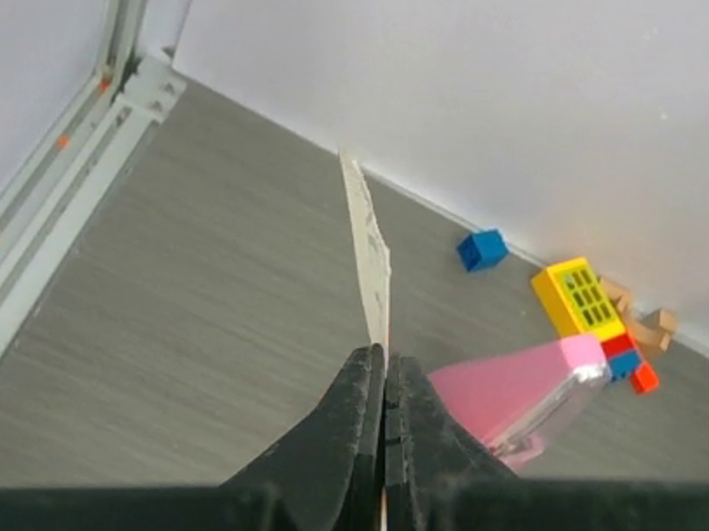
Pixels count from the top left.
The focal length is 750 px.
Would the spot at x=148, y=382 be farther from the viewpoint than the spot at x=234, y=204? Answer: no
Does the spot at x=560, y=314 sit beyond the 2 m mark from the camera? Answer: no
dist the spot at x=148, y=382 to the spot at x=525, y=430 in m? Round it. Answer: 0.31 m
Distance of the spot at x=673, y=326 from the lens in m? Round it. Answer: 0.90 m
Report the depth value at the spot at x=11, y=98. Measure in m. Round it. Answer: 0.59 m
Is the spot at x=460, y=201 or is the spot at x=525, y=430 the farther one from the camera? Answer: the spot at x=460, y=201
